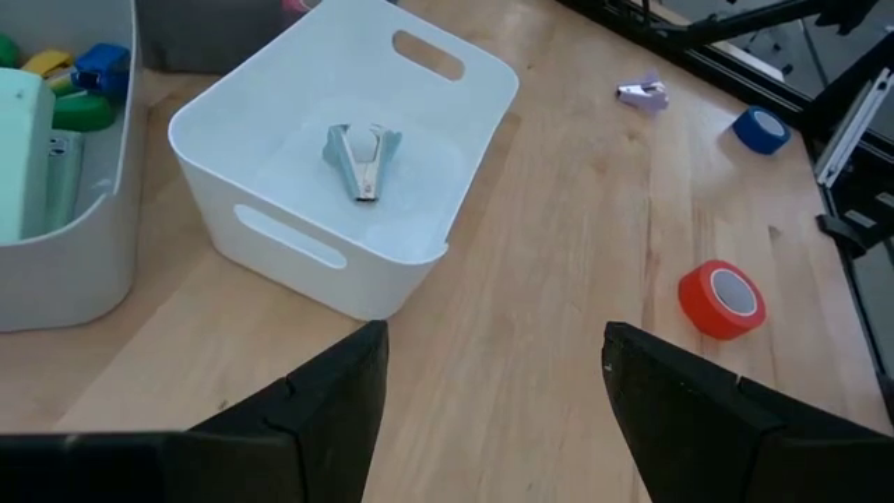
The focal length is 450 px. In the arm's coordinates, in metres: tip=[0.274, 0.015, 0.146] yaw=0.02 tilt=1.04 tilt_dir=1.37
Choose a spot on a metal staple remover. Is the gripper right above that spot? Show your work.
Metal staple remover: pixel (366, 182)
Spot straight below the gripper: (369, 470)
Gap right in the picture: about -0.026 m
Gap up in the picture: about 0.170 m
Picture right, in the arm's axes = (cos(yaw), sin(yaw)) = (cos(0.02), sin(0.02)) = (1.000, 0.020)
Picture up, in the arm's axes = (-sin(yaw), cos(yaw)) = (-0.020, 1.000)
Move = gap right * picture right + gap up * picture up = -0.026 * (1.000, 0.020) + 0.170 * (-0.020, 1.000) = (-0.029, 0.169) m
Goal = tip + move = (0.274, 0.015) + (-0.029, 0.169) = (0.245, 0.184) m
Length of the move = sqrt((-0.029)^2 + 0.169^2) = 0.171 m
Lined up (within 0.02 m)? 0.171 >= 0.02, so no
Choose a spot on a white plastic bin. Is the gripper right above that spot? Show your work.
White plastic bin: pixel (421, 127)
Spot straight below the gripper: (369, 470)
Gap right in the picture: about 0.011 m
Gap up in the picture: about 0.255 m
Picture right, in the arm's axes = (cos(yaw), sin(yaw)) = (cos(0.02), sin(0.02)) = (1.000, 0.020)
Picture up, in the arm's axes = (-sin(yaw), cos(yaw)) = (-0.020, 1.000)
Move = gap right * picture right + gap up * picture up = 0.011 * (1.000, 0.020) + 0.255 * (-0.020, 1.000) = (0.006, 0.255) m
Goal = tip + move = (0.274, 0.015) + (0.006, 0.255) = (0.280, 0.270) m
Length of the move = sqrt(0.006^2 + 0.255^2) = 0.255 m
Lined up (within 0.02 m)? 0.255 >= 0.02, so no
